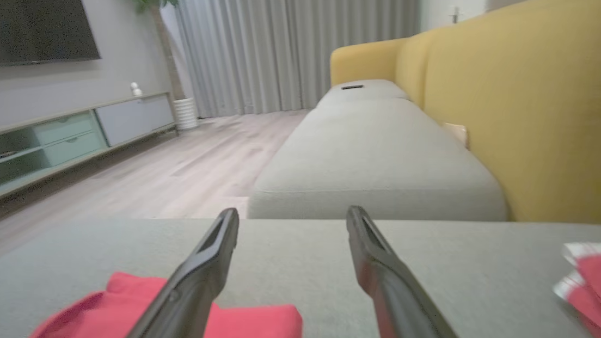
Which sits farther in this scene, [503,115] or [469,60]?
[469,60]

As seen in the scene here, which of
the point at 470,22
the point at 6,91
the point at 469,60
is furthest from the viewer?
the point at 6,91

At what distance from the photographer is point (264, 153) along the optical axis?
80.55 inches

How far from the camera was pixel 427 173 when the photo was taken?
0.577m

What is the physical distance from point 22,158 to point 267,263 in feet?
7.317

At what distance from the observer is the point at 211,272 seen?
7.9cm

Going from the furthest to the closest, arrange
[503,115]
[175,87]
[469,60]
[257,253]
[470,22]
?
[175,87]
[470,22]
[469,60]
[503,115]
[257,253]

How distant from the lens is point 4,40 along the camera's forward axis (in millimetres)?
1668

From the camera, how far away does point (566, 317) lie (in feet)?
0.681

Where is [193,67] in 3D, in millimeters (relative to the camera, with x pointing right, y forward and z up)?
(-1542, 3922, 1460)

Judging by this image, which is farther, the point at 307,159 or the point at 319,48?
the point at 319,48

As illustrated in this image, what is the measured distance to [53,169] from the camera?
5.678 feet

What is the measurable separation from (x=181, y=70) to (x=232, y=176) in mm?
2726

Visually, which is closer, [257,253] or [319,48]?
[257,253]

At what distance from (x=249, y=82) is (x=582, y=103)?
378.1 cm

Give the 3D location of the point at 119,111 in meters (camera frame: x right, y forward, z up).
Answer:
(-1.573, 2.294, 0.499)

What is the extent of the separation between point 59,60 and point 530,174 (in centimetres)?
291.8

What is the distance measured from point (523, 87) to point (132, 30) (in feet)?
11.597

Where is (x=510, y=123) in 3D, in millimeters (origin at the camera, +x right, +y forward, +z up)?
(439, 579, 95)

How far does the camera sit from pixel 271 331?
0.172m

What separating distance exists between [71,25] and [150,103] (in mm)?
833

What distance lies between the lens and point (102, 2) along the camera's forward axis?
8.391ft

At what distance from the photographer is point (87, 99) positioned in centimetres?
233.2
